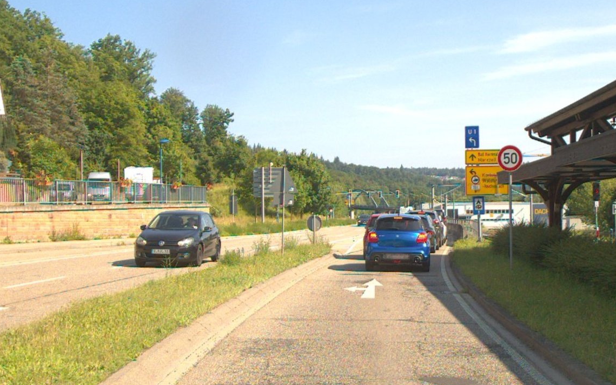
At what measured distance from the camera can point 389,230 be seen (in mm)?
22821

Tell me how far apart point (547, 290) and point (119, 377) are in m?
9.53

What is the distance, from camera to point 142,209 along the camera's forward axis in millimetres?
43783

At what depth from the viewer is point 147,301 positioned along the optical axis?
1151 cm

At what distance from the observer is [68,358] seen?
23.5 ft

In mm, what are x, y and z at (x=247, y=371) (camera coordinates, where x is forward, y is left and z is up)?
(8103, 556, -1582)

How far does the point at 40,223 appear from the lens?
35.2 m

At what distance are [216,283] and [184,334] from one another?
546cm

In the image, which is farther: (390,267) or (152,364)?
(390,267)

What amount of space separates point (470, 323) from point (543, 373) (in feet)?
12.0

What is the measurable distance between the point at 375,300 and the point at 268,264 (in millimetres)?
6199

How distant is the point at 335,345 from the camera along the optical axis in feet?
31.6

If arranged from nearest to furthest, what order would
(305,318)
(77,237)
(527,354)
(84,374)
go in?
1. (84,374)
2. (527,354)
3. (305,318)
4. (77,237)

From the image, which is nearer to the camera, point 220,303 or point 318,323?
point 318,323

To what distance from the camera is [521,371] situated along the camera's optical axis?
318 inches

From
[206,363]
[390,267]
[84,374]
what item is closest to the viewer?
[84,374]

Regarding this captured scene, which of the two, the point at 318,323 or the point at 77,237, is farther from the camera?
the point at 77,237

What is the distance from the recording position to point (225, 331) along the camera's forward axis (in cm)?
1072

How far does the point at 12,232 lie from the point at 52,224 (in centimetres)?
268

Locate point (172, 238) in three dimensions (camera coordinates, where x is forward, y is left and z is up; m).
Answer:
(23.51, 3.62, -1.17)

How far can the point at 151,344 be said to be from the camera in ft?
28.2

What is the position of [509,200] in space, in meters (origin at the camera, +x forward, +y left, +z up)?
(36.09, -8.41, -0.31)

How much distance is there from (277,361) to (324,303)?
217 inches
